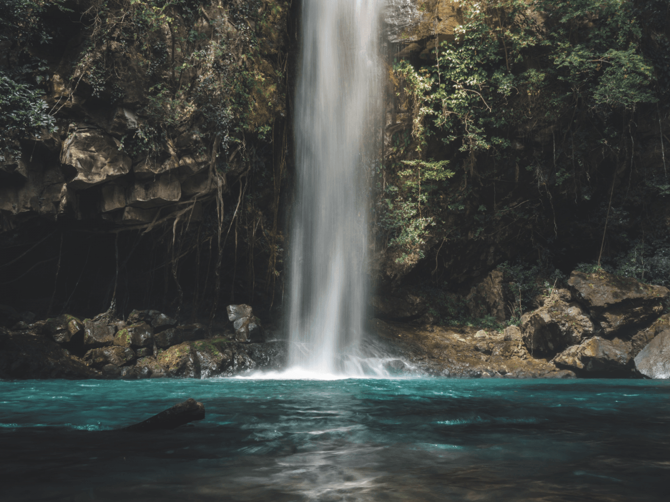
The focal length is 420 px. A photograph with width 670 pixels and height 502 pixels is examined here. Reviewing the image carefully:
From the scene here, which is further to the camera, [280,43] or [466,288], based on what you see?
[466,288]

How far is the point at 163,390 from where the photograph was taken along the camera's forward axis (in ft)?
22.0

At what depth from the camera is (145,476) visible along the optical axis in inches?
89.1

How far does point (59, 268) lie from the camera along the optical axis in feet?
34.4

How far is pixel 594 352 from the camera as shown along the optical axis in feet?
33.7

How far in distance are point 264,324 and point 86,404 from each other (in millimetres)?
8139

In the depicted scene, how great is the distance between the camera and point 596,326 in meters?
11.3

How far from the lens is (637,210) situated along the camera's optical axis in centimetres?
1340

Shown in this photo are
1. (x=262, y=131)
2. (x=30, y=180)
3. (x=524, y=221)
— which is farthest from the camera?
(x=524, y=221)

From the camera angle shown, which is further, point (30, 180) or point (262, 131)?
point (262, 131)

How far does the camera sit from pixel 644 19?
11.7m

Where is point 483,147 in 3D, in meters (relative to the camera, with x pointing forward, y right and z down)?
(12.26, 4.28, -3.00)

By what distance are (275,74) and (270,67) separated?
23 centimetres

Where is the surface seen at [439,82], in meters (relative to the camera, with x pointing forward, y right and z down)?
(12.32, 3.03, -4.90)

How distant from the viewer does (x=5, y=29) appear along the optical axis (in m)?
8.75

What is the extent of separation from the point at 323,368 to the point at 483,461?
329 inches

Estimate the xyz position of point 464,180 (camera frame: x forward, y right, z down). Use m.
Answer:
(13.14, 4.01, -2.19)

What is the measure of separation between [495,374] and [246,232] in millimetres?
7541

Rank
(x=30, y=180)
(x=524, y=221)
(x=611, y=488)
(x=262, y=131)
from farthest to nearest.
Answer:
(x=524, y=221)
(x=262, y=131)
(x=30, y=180)
(x=611, y=488)

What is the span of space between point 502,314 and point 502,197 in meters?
3.75

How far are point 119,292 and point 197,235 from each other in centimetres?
311

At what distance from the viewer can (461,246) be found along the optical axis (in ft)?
45.2

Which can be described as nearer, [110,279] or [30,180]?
[30,180]
